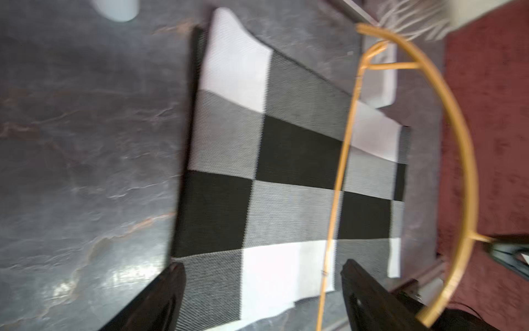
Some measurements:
Could you tell me how far to the left or right the cloth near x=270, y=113 is from the fingers?
Answer:
right by 1.0 centimeters
Depth to the cloth, please.
Answer:
around 22.7 centimeters
